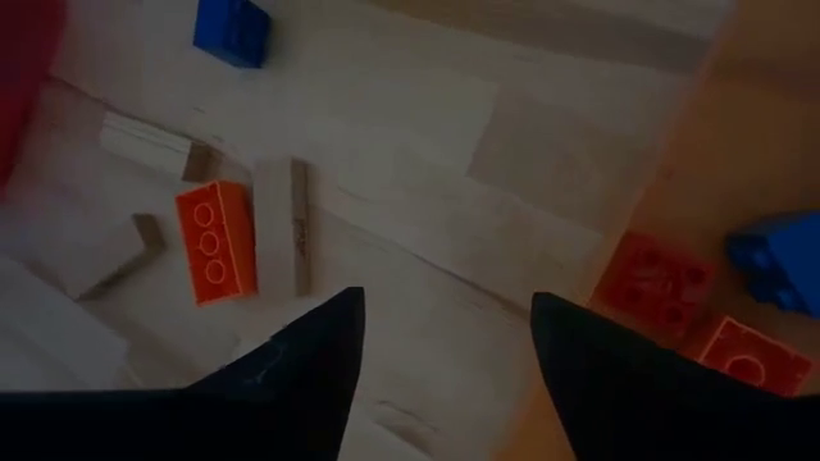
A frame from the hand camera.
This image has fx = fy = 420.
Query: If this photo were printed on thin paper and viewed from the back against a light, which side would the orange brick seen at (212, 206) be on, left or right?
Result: right
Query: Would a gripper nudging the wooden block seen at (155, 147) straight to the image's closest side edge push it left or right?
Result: left
